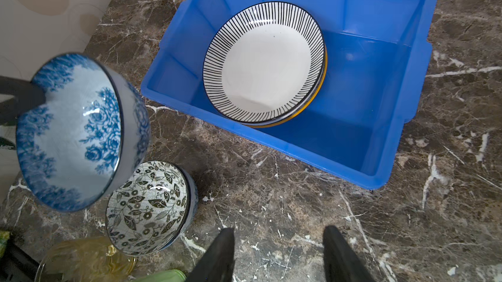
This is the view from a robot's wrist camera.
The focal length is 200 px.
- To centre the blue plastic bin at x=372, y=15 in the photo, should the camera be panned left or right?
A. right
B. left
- A. right
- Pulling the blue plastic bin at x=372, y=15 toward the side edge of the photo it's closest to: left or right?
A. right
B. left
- A. right
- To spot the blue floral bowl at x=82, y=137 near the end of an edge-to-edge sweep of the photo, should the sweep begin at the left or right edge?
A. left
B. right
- B. right
